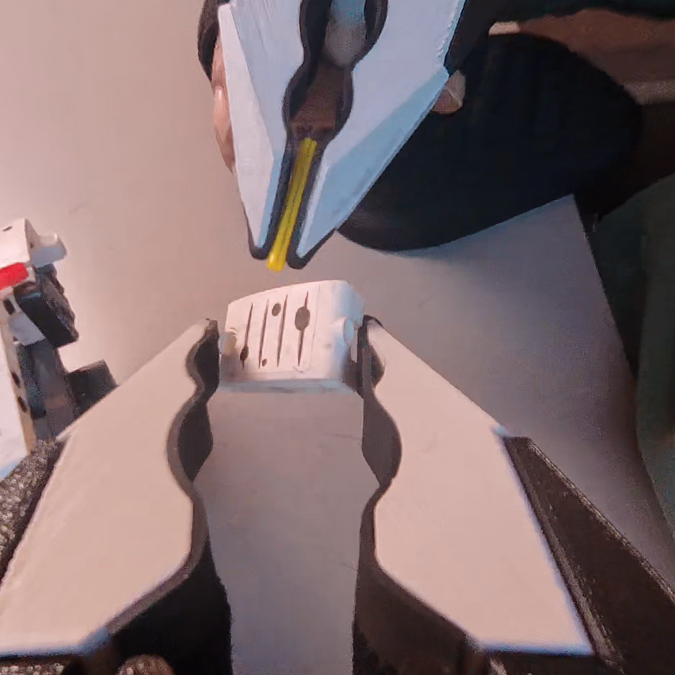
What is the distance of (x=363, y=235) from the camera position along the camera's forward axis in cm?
27.2

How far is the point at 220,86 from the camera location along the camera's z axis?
0.560ft

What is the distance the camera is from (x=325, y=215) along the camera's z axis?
14.4cm

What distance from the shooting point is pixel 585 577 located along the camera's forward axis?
0.233 ft

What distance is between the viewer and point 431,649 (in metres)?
0.066

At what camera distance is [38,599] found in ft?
0.203

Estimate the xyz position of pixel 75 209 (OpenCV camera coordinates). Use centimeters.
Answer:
(-14.9, -7.0, 29.9)

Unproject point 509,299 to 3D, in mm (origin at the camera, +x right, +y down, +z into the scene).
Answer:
(77, -15, 257)

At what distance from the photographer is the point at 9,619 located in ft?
0.195

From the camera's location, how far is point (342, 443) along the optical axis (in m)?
0.215

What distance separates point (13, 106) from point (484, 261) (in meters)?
0.322

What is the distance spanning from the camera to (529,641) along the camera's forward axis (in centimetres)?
6.2

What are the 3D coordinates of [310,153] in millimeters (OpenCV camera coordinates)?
(-8, -50, 154)
